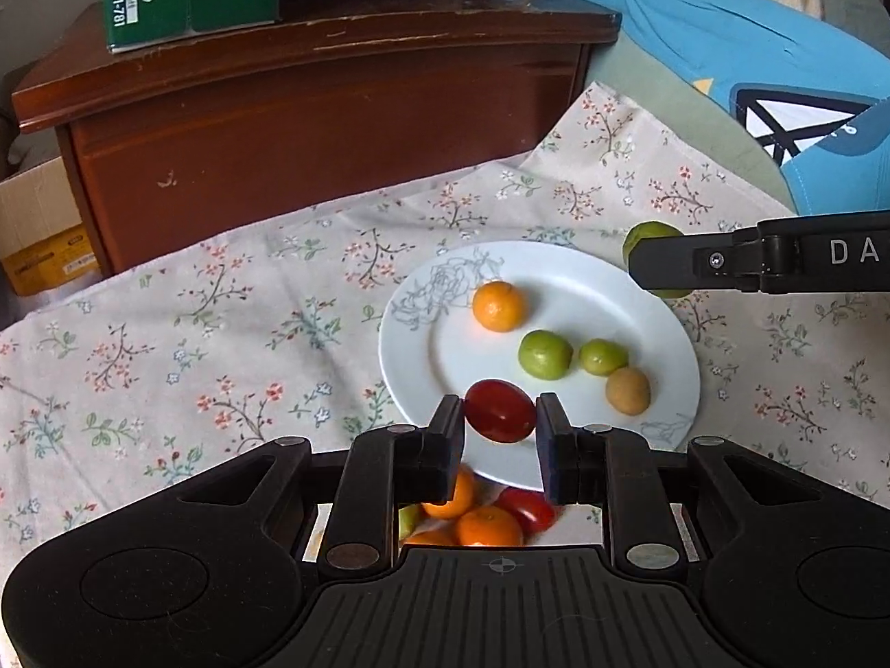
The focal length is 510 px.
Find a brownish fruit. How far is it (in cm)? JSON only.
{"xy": [628, 391], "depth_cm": 28.0}
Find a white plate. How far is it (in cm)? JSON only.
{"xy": [572, 290], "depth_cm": 36.7}
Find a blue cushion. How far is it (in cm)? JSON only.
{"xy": [764, 64], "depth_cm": 32.4}
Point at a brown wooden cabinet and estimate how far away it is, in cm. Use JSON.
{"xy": [311, 105], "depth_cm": 32.6}
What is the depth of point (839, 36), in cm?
27.8
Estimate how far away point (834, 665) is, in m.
0.034
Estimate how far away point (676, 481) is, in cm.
9.5
